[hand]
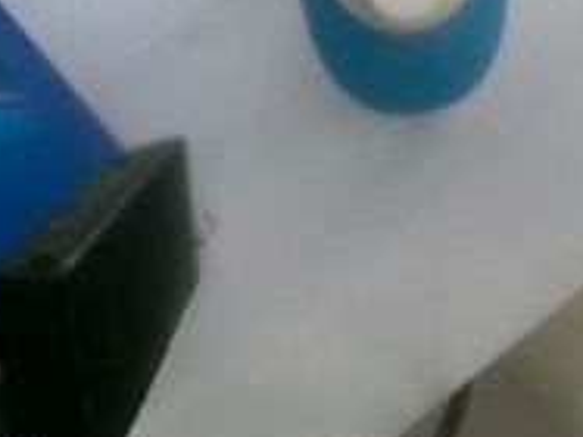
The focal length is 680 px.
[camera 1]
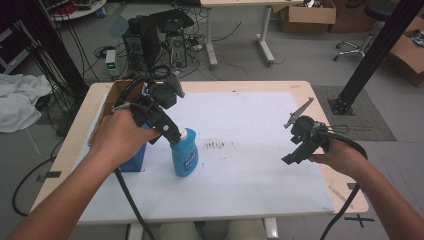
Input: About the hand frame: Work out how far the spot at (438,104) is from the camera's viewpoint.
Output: roughly 6.6 in
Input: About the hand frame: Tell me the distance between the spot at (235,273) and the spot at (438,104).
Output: roughly 8.0 in
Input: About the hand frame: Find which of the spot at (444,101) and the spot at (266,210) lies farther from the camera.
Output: the spot at (266,210)
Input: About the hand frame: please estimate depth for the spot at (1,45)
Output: roughly 12.3 in
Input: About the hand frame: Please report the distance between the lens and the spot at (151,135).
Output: roughly 13.6 in
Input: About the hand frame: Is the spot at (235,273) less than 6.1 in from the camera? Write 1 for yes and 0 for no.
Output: 0
